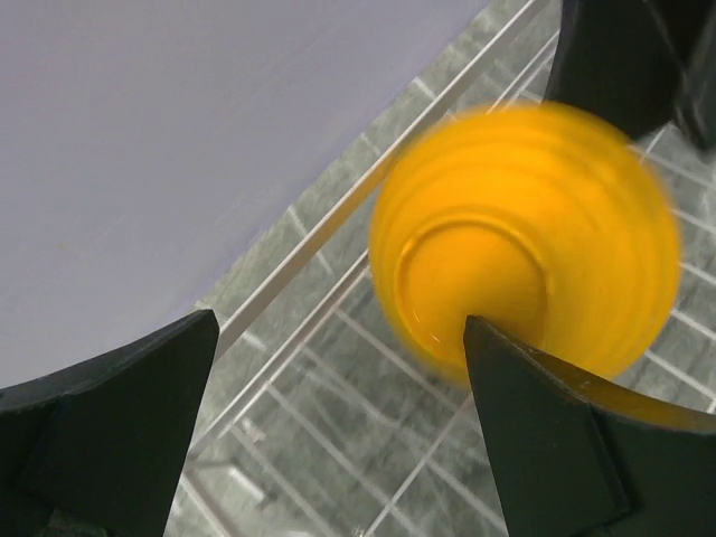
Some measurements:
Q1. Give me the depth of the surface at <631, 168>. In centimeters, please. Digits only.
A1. 14.2

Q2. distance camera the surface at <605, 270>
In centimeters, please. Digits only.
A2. 14.1

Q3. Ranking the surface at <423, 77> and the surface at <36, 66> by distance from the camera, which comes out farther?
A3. surface at <423, 77>

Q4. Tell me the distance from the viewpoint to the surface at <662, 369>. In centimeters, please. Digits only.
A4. 24.3

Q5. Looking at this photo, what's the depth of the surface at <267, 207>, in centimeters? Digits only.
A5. 30.4

